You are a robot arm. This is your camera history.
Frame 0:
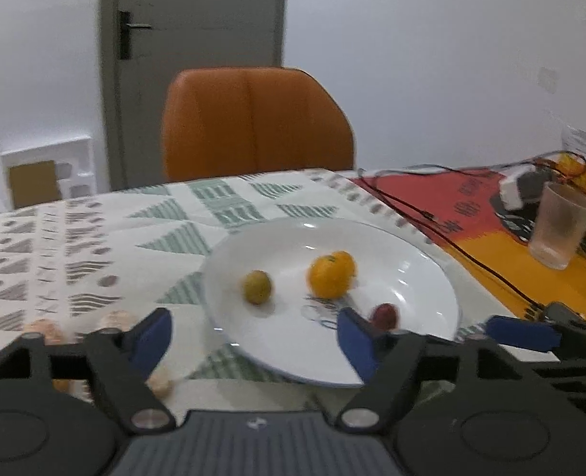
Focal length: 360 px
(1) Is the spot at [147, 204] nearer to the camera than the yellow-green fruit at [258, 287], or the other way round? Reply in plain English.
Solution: It's the yellow-green fruit at [258, 287].
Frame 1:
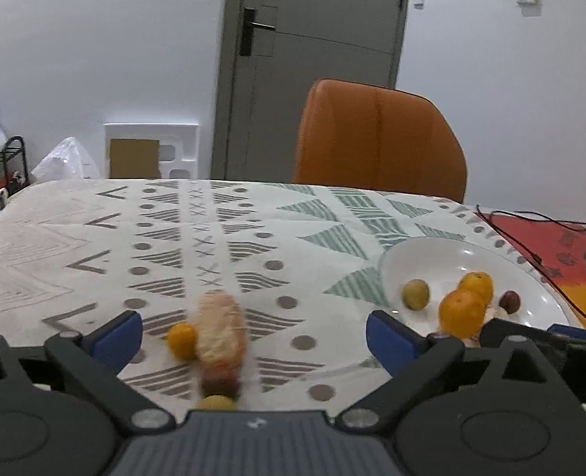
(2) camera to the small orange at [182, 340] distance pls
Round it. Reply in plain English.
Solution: 0.22 metres from the camera.
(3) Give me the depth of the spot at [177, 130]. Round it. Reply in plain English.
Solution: The spot at [177, 130] sits about 1.54 metres away.
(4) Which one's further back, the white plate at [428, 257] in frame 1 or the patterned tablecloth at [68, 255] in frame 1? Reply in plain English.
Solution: That would be the white plate.
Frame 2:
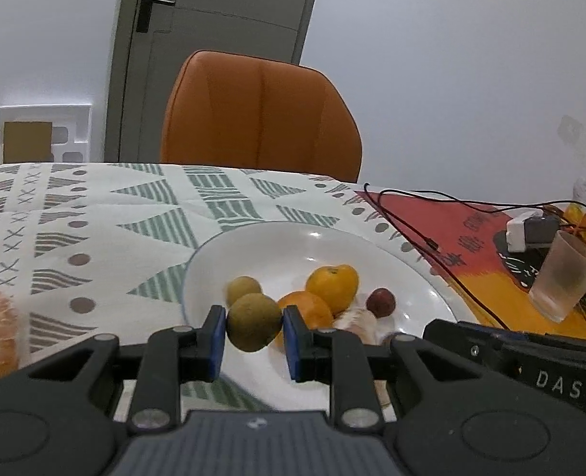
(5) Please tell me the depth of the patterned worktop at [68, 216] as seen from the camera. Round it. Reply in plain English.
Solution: Looks like 0.29 metres.
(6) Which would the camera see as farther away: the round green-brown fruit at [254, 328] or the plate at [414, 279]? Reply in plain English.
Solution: Farther: the plate
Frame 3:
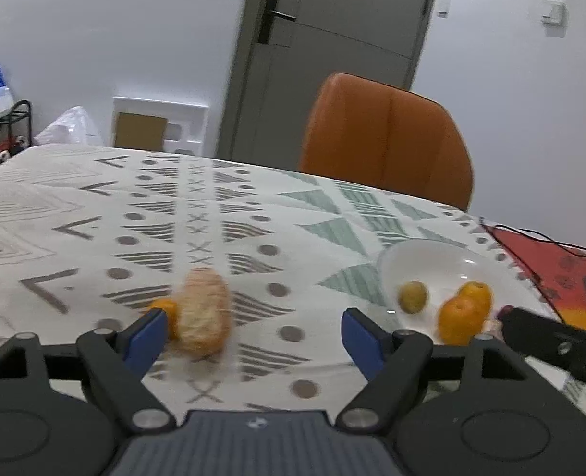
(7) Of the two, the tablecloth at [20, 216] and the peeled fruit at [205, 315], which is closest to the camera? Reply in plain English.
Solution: The peeled fruit is nearer the lens.
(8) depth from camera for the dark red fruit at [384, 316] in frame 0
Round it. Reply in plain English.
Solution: It's 0.27 metres away.
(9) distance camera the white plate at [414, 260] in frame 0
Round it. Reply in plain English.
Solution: Depth: 0.32 metres.
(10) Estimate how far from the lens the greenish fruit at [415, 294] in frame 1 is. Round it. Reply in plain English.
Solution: I'd say 0.30 metres.
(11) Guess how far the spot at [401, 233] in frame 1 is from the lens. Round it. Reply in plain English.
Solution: It's roughly 0.44 metres from the lens.
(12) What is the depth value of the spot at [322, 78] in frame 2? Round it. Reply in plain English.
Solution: It's roughly 0.80 metres from the lens.
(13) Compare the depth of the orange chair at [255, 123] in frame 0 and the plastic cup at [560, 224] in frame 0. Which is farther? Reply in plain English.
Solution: The orange chair, by depth.
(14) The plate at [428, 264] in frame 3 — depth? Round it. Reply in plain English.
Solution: Looks like 0.33 metres.
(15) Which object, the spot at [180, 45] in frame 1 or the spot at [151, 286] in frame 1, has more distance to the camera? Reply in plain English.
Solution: That's the spot at [180, 45] in frame 1.
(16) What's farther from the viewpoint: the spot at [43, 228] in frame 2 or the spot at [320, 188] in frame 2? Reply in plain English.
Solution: The spot at [320, 188] in frame 2 sits farther back.
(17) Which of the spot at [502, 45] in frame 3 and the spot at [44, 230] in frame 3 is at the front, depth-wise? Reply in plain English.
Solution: The nearer one is the spot at [44, 230] in frame 3.
